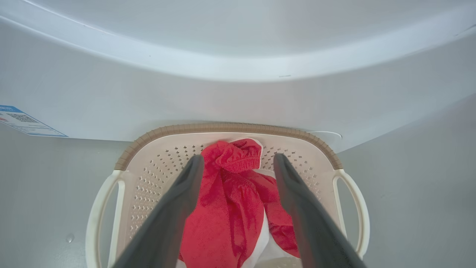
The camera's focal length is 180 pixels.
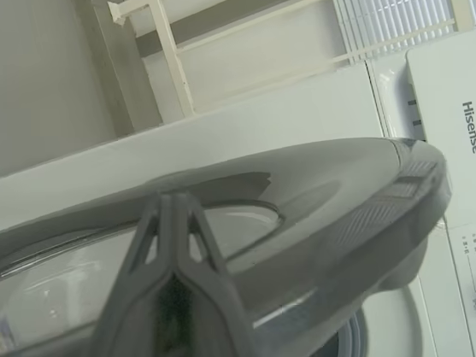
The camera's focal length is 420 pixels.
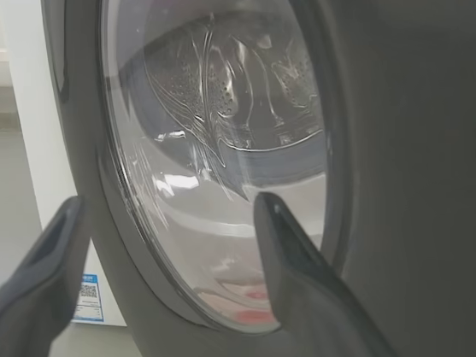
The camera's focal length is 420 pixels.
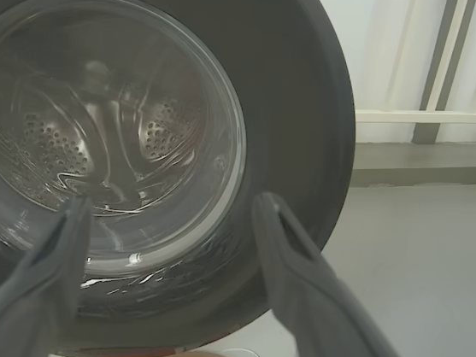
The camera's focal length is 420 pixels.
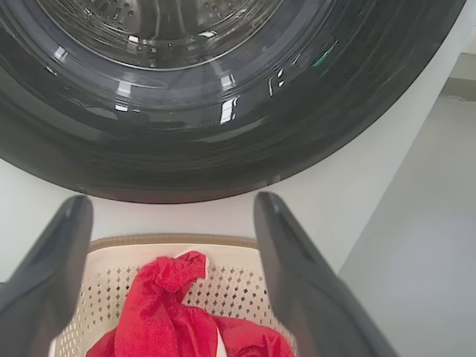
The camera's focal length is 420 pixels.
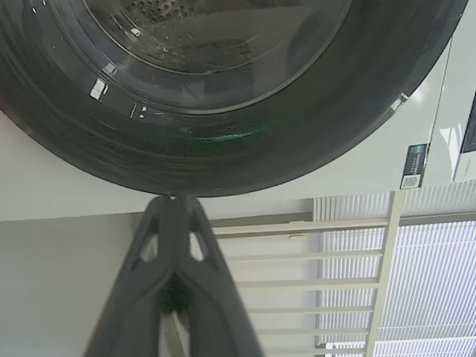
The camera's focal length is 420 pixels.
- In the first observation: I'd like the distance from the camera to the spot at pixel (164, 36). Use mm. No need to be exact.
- 157 mm, roughly.
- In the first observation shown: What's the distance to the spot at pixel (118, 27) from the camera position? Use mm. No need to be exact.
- Roughly 148 mm.
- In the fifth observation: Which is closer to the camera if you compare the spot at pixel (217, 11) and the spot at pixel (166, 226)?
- Looks like the spot at pixel (217, 11).
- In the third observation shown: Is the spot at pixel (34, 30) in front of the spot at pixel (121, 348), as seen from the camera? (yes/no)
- yes
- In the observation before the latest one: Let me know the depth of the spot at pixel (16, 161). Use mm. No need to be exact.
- 397 mm from the camera.
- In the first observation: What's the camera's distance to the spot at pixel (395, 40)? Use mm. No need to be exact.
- Estimated at 155 mm.
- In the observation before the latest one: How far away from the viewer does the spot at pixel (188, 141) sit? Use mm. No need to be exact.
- Roughly 428 mm.
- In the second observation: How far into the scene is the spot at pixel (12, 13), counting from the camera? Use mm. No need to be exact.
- Looks like 1005 mm.
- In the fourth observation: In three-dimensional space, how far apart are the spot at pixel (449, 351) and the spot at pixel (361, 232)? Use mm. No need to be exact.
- 461 mm
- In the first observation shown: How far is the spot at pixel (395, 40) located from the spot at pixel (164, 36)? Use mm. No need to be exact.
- About 204 mm.
